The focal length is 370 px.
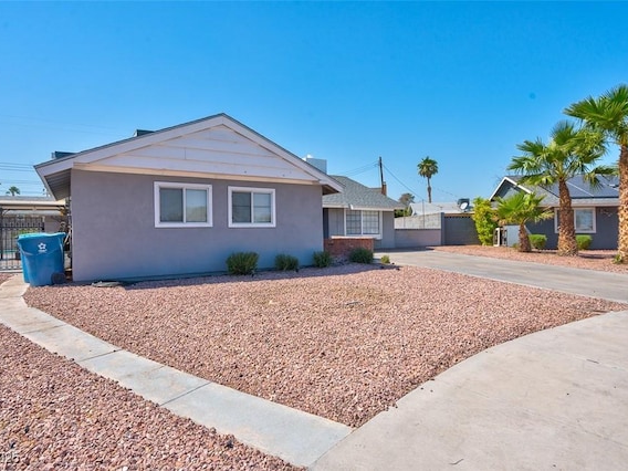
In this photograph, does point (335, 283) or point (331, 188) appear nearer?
point (335, 283)

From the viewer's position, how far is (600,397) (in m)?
3.38

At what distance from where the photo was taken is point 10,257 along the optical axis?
1773 cm

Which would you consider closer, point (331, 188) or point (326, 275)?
point (326, 275)

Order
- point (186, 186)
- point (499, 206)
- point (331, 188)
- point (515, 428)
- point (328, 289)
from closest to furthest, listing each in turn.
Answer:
point (515, 428), point (328, 289), point (186, 186), point (331, 188), point (499, 206)

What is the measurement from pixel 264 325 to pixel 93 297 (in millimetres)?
4095

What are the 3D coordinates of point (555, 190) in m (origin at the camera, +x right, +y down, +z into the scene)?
(14.66, -2.72, 22.32)

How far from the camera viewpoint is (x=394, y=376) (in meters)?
3.71

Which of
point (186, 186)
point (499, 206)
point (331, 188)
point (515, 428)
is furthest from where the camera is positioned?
point (499, 206)

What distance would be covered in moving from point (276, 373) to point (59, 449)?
6.17 feet

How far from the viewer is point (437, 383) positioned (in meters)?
3.61

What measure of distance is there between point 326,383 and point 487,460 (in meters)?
1.50

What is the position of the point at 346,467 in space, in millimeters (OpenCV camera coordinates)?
(207, 1481, 2336)

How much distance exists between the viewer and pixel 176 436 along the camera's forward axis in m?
2.61

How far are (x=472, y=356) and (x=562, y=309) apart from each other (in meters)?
3.60

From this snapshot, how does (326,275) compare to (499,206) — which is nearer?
(326,275)

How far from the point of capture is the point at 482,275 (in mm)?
11065

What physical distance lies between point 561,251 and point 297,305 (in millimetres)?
15245

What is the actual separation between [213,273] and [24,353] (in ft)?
20.8

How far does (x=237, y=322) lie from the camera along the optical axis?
5.62 m

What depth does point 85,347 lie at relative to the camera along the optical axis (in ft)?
14.7

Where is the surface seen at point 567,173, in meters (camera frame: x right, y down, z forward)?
(11.14, -2.74, 16.16)

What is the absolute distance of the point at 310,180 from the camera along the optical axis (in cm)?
1212
